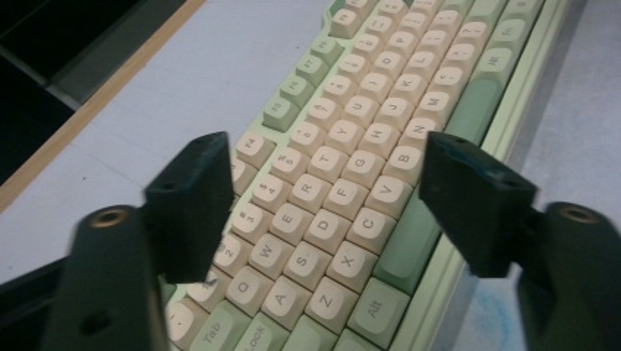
Question: Can you estimate how wide the letter keys actually is?
Answer: 1.6cm

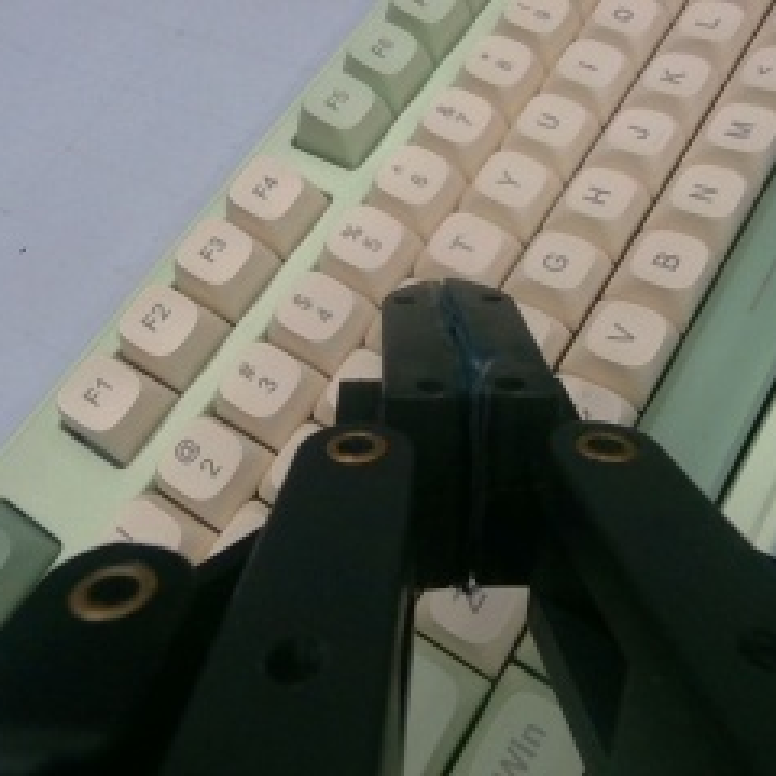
Question: Can you estimate how wide one of the cream letter keys actually is?
Answer: 1.6cm

